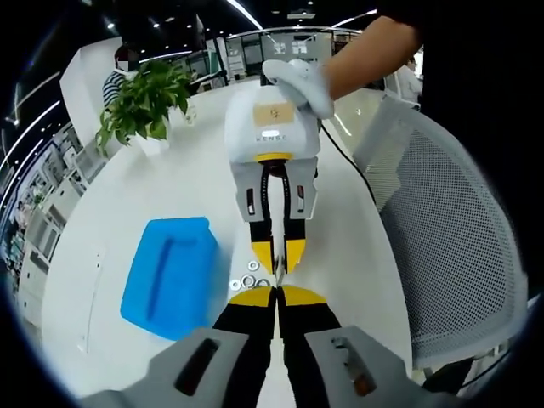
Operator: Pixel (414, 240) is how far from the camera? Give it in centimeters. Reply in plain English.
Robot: The camera is separated from pixel (414, 240) by 21.0 cm.
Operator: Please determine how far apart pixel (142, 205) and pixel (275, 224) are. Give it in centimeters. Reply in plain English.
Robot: The segment joining pixel (142, 205) and pixel (275, 224) has a length of 34.7 cm.
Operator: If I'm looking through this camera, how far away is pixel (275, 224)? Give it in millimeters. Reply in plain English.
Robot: From the lens, pixel (275, 224) is about 279 mm away.
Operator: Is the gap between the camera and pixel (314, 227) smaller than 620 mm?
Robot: yes
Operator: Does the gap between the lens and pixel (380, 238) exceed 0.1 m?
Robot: yes
